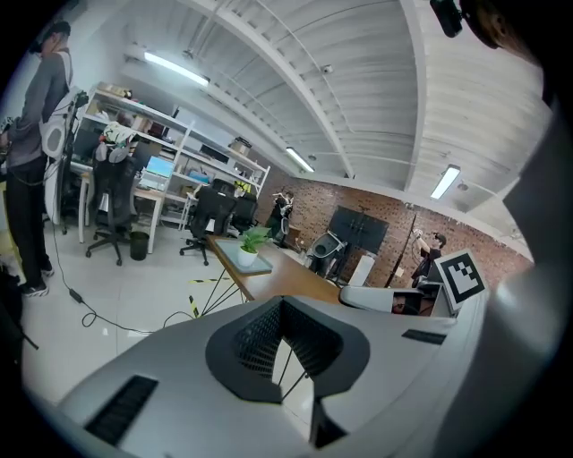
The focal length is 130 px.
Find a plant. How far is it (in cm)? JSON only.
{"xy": [253, 237], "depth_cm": 62.8}
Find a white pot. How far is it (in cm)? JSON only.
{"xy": [247, 258], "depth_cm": 61.8}
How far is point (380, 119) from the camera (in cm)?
144.7
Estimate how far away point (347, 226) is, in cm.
280.4
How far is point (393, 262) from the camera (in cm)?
262.0
